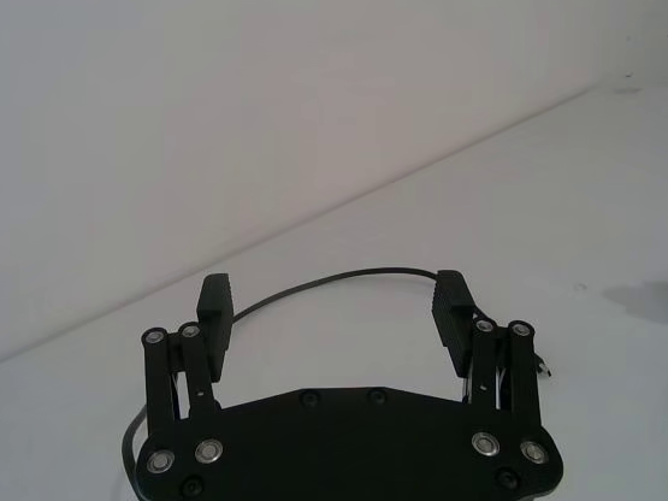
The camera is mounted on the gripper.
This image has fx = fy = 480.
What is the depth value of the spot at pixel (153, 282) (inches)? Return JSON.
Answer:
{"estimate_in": 17.6}
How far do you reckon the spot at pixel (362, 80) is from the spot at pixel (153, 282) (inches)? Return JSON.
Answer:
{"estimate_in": 11.9}
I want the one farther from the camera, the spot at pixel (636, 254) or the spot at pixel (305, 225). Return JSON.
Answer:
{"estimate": "spot at pixel (305, 225)"}
